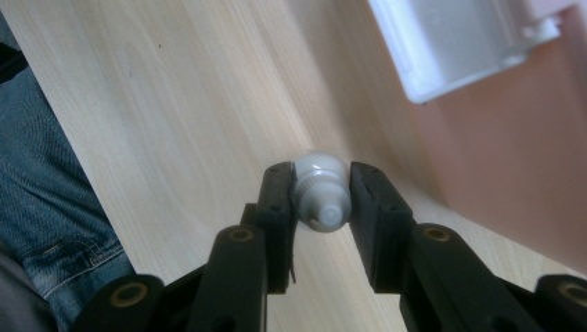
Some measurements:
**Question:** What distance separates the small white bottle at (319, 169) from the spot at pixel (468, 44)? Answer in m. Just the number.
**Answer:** 0.055

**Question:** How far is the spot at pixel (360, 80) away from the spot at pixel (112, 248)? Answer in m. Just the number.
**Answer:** 0.246

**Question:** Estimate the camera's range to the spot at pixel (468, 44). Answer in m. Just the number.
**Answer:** 0.083

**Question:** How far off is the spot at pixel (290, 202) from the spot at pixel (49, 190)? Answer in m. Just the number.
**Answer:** 0.264

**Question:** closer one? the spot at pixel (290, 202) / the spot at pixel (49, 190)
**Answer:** spot at pixel (290, 202)

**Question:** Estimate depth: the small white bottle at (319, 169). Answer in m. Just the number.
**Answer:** 0.097

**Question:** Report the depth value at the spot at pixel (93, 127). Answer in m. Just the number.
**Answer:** 0.197

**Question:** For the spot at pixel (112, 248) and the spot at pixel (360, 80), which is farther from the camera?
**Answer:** spot at pixel (112, 248)

